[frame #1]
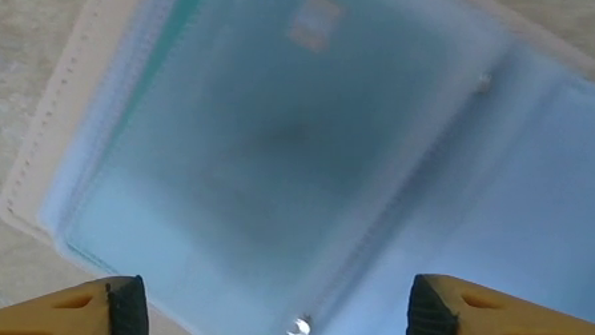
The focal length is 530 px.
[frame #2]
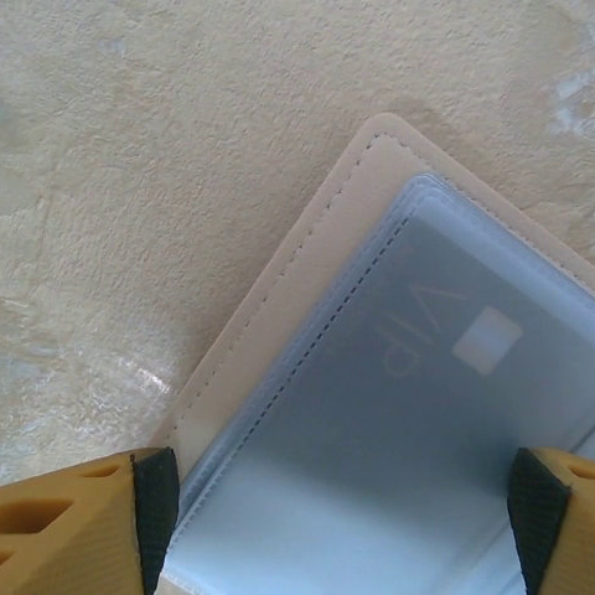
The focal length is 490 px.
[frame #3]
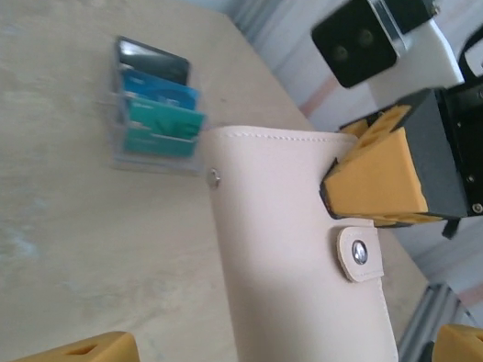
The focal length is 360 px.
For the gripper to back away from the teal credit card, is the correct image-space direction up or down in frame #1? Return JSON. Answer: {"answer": "down"}
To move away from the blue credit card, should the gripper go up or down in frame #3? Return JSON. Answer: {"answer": "down"}
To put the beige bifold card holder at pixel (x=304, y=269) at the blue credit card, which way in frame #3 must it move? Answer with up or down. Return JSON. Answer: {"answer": "up"}
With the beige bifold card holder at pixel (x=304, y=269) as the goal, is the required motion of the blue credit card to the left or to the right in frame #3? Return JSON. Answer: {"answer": "right"}
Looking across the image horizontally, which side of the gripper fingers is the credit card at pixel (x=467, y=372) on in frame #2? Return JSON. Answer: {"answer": "right"}
